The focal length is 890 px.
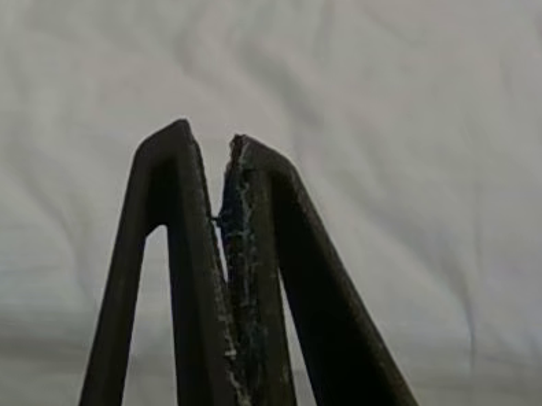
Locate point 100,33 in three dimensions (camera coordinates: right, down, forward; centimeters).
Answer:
(-9.0, -8.8, 45.6)

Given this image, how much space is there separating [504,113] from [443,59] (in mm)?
46

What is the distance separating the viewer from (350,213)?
37.8 centimetres

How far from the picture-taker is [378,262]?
14.41 inches

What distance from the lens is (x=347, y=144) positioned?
0.401m

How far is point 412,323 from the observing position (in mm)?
357

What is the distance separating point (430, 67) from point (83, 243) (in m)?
0.195

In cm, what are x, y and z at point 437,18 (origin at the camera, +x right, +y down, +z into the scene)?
(8.4, -9.6, 47.9)

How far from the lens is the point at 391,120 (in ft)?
1.362

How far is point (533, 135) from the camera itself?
16.29 inches

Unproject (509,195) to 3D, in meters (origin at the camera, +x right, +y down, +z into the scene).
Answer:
(0.098, -0.003, 0.389)

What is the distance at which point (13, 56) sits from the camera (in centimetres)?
43.2

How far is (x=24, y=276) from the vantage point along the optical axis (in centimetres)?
34.6

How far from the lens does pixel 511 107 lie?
42.7 centimetres

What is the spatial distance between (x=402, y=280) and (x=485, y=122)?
0.318 feet
